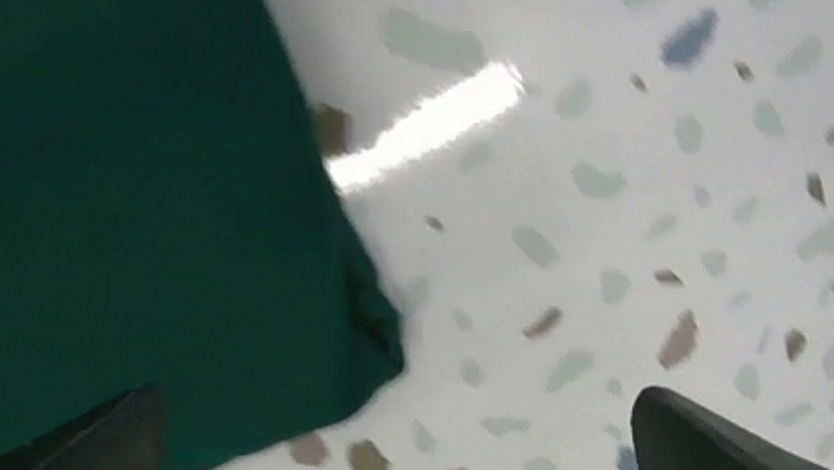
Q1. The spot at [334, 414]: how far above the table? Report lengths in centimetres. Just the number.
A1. 0.0

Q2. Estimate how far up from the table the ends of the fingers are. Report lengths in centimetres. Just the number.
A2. 10.0

